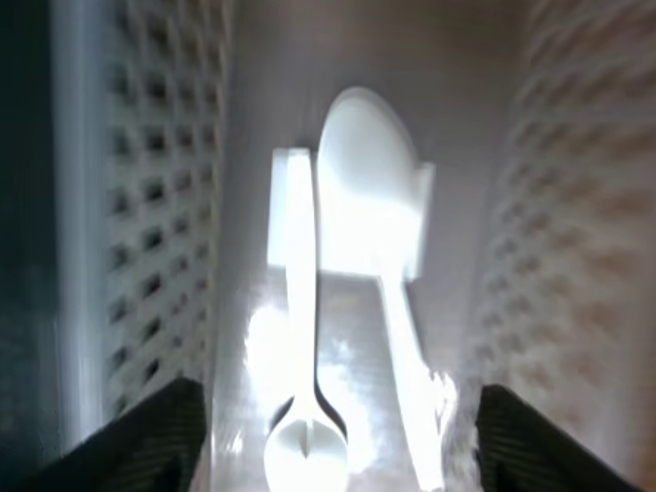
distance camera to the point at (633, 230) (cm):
18.3
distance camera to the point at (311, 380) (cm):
20.1
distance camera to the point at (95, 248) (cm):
10.9
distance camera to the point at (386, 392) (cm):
20.2
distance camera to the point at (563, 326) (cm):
19.5
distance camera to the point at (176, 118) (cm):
14.0
